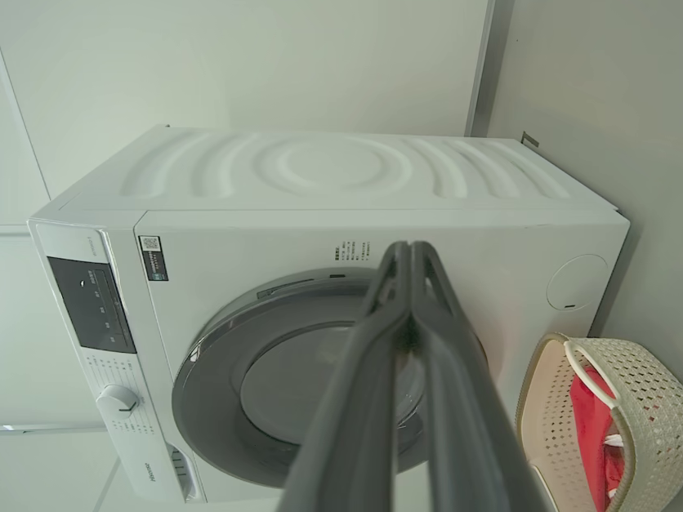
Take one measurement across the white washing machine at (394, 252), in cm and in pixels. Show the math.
Actual span ~ 68.6 cm
Endpoints: (79, 358), (586, 188)
Span in the image = sqrt((586 - 79)**2 + (358 - 188)**2) = 535 px
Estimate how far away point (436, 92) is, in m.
0.958
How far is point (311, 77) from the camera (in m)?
0.900
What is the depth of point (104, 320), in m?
0.448
